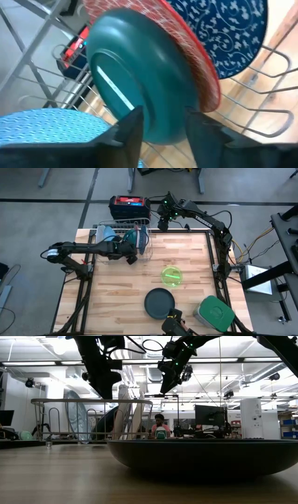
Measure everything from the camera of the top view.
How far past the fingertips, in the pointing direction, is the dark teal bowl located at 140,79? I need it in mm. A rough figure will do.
38 mm
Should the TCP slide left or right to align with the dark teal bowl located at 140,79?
Left
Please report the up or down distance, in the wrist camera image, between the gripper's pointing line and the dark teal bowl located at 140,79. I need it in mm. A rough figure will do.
Up 12 mm
